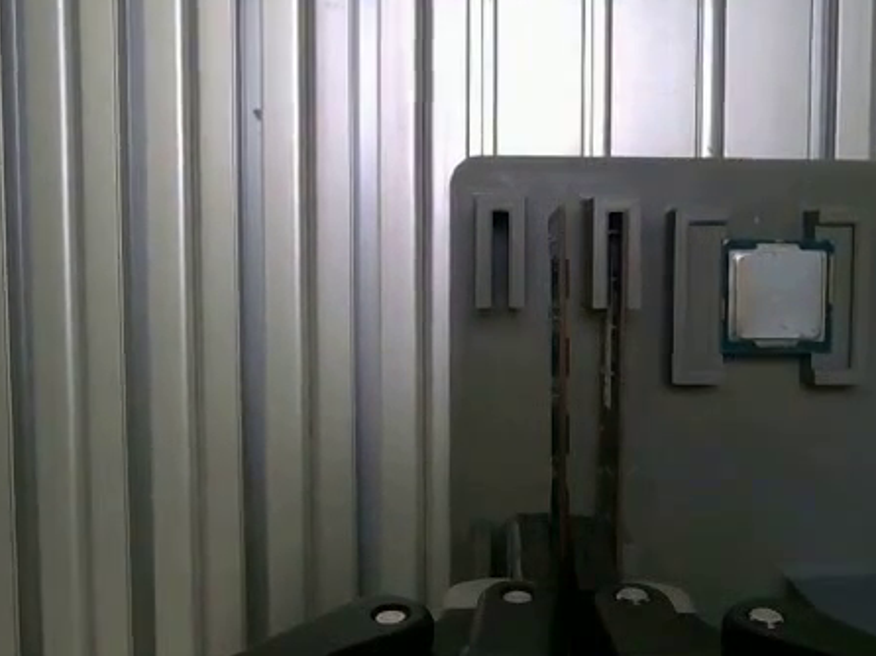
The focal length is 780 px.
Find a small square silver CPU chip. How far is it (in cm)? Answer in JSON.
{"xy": [778, 279], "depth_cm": 24.9}
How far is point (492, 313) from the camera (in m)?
0.260
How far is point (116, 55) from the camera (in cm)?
26.0
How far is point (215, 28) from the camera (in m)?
0.261
